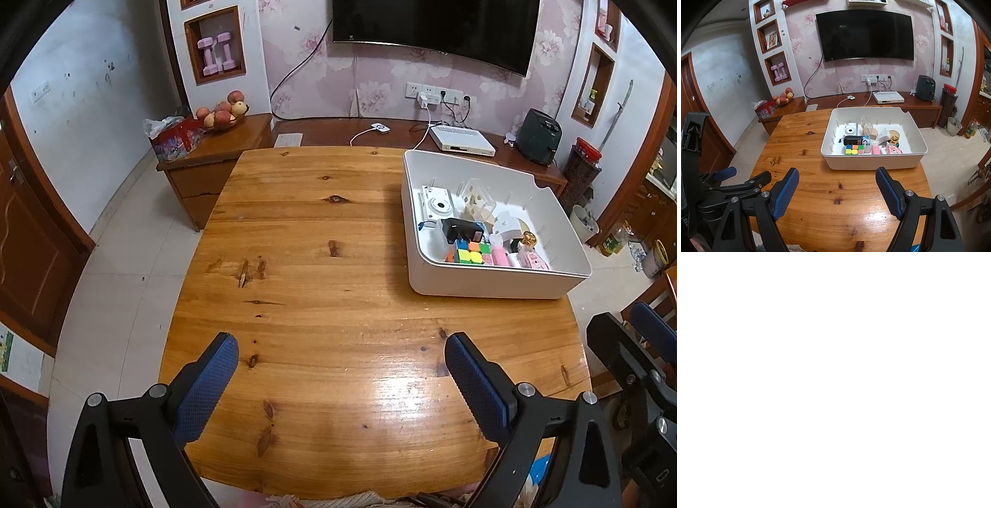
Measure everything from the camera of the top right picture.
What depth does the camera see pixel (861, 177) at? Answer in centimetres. ~34.0 cm
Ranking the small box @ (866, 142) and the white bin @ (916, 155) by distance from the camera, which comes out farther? The small box
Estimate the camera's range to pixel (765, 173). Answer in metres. ~0.141 m
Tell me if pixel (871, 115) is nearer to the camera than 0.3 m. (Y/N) N
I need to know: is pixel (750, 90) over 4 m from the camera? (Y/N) N
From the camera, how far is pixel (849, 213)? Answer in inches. ~10.5 in
